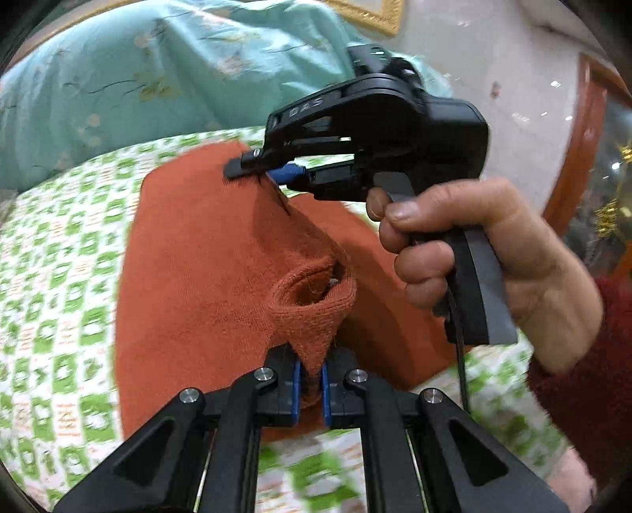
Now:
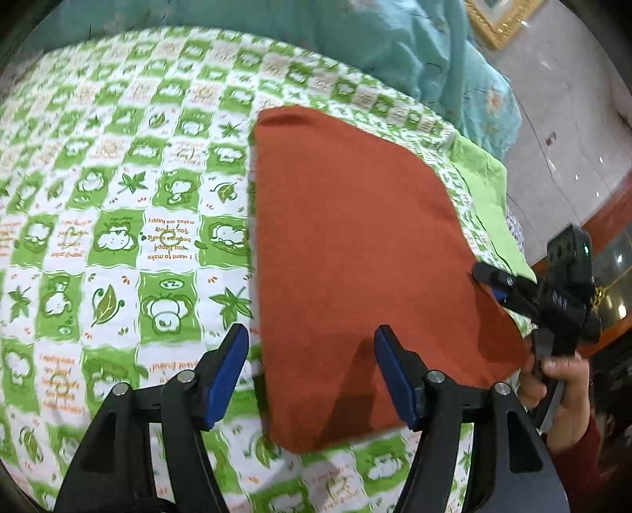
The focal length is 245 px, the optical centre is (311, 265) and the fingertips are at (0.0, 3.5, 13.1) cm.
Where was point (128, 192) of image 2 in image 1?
[50, 308]
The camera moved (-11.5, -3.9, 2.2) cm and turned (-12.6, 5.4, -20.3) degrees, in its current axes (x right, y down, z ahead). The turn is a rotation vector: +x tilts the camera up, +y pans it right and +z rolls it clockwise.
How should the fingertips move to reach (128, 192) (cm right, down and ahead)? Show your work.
Match in image 1: (50, 308)
Lens distortion: too large to triangulate
Estimated depth ~ 14.3 cm
Right of the camera ~ -14.1 cm
Down from the camera ~ -5.7 cm
Offset = (right, down, depth) - fingertips = (-14.1, -5.7, 14.3) - (0.0, 3.5, 13.1) = (-14.1, -9.2, 1.2) cm
Between the fingers? no
